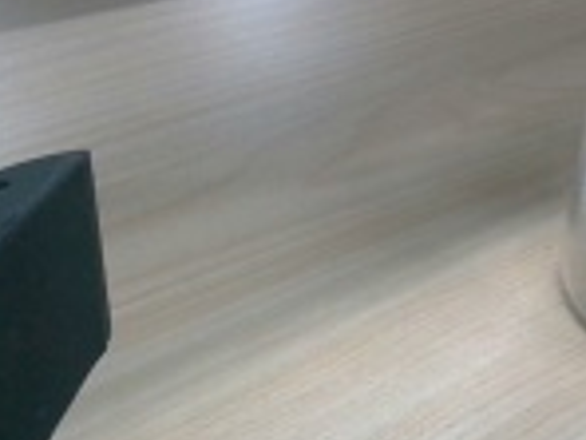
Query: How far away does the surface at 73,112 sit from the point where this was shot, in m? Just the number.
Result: 0.310
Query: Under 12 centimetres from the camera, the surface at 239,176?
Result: No.
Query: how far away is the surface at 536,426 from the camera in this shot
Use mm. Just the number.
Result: 191
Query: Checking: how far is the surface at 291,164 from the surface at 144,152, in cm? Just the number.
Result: 4.8
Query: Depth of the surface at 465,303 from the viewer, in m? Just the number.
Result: 0.224
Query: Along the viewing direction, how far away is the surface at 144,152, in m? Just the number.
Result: 0.287
